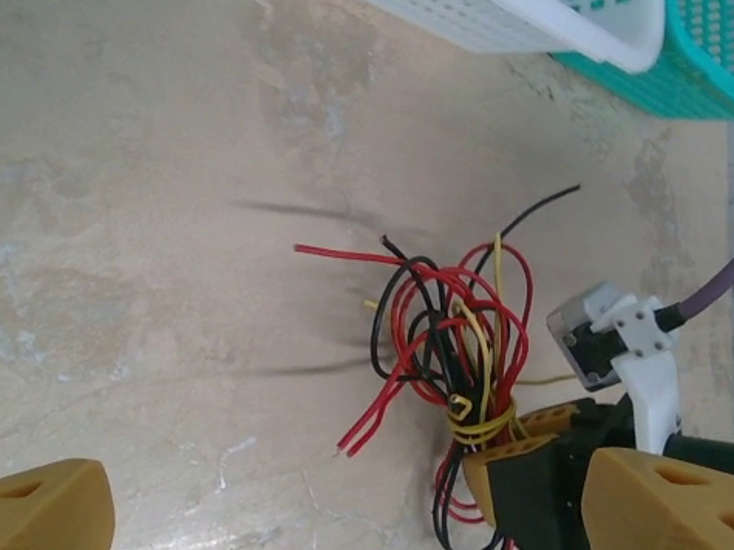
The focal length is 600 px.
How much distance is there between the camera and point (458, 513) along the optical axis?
370 mm

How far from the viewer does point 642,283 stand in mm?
545

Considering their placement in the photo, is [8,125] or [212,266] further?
[212,266]

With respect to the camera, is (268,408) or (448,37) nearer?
(268,408)

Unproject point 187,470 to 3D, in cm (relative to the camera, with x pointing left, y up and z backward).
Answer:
(7.7, -8.4, -25.7)

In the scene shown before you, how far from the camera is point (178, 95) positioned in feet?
0.849

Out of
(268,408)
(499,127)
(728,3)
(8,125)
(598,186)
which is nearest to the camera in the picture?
(8,125)

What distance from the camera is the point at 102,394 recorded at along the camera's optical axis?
0.234m

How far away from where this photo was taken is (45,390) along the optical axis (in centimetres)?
22.0

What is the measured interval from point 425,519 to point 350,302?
13.9 cm

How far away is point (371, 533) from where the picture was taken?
1.070 feet

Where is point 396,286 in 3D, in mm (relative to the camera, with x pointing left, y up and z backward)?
(-16, -6, -340)

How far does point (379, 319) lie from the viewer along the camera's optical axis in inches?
12.64

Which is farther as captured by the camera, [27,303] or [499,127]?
[499,127]

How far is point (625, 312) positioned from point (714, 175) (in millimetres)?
497

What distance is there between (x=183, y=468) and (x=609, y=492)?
0.209m

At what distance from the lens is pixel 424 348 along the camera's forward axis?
1.102ft

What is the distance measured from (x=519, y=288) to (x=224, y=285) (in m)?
0.227

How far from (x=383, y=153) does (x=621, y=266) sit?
0.925 feet

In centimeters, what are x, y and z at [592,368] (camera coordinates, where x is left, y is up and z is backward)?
(-10.1, -4.2, -27.7)

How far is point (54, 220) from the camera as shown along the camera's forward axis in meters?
0.224

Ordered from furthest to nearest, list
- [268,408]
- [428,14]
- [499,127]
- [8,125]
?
[499,127] → [428,14] → [268,408] → [8,125]

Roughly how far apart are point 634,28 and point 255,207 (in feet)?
0.767
